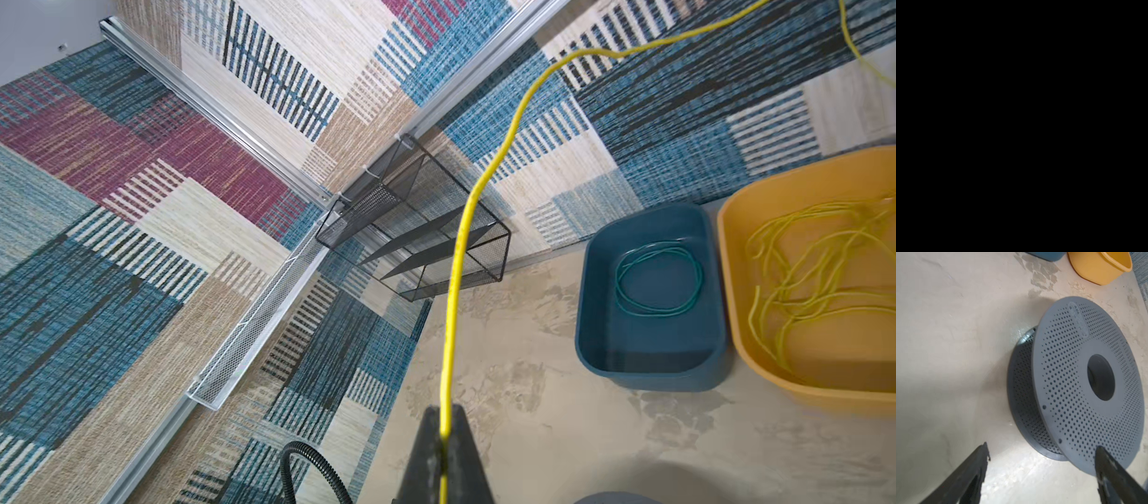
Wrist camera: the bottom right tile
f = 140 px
Q1. Which way in the onboard image, up or down, gets the tool pointing at the grey perforated spool at pixel (1065, 383)?
A1. up

Q2. Align with the grey perforated spool at pixel (1065, 383): left or right?
A2. right

Q3. How far should the end effector advance along its axis to be level with the grey perforated spool at pixel (1065, 383)? In inches, please. No need to be exact.
A3. 2

